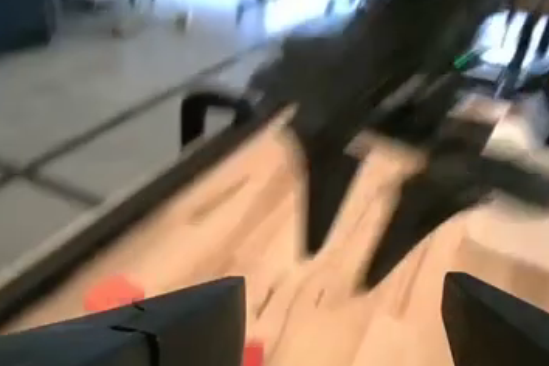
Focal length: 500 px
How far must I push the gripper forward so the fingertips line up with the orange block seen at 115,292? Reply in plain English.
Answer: The gripper's remaining advance to be level with the orange block seen at 115,292 is 8.5 in.
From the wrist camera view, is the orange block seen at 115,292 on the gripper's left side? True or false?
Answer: true
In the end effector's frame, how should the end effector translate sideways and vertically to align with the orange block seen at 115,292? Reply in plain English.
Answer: To line the gripper up with the orange block seen at 115,292 in its own frame, it should move 5.5 in left and 4.7 in down.
